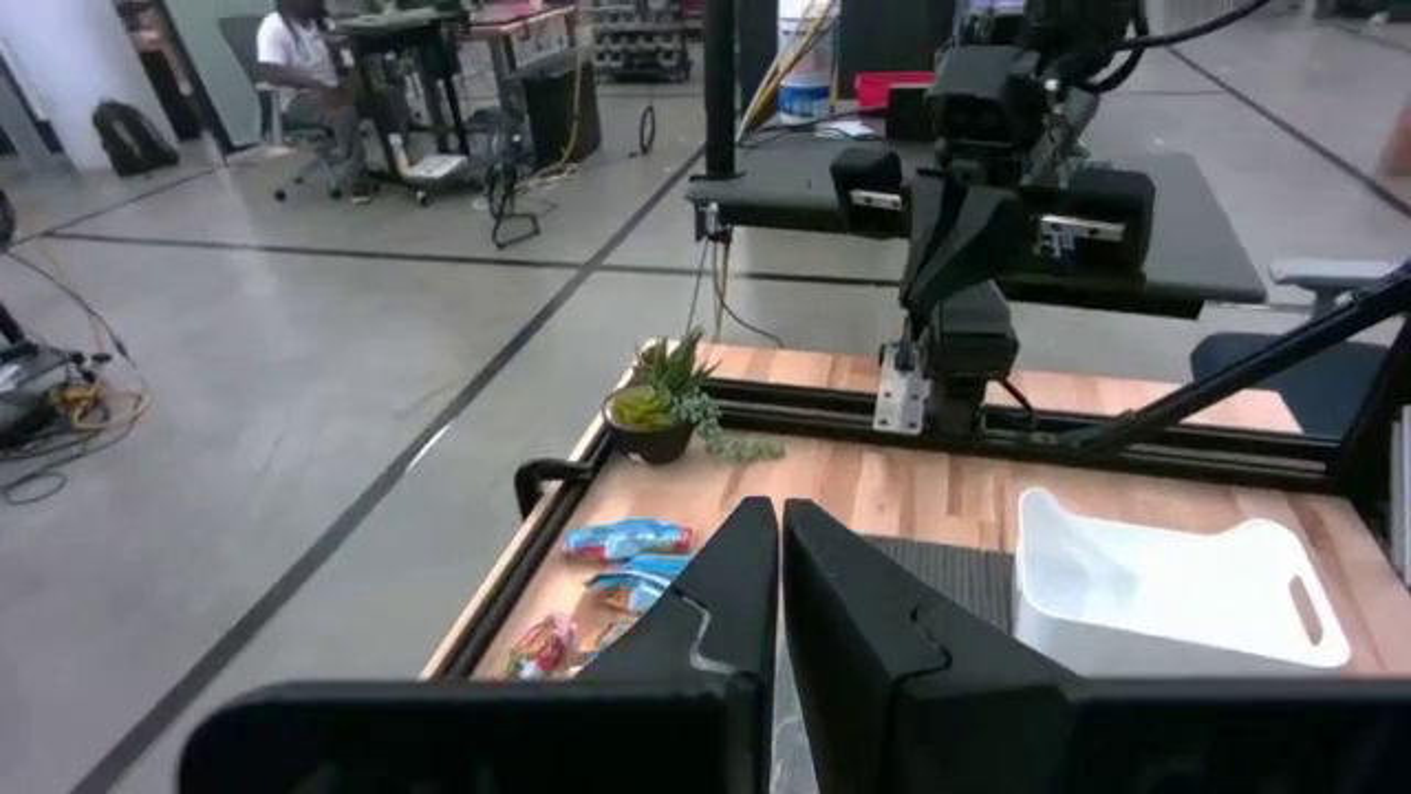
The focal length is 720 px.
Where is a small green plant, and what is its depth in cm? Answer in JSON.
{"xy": [640, 406], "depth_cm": 74.5}
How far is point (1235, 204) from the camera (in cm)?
321.2
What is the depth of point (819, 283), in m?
3.008
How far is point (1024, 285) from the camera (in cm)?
94.4
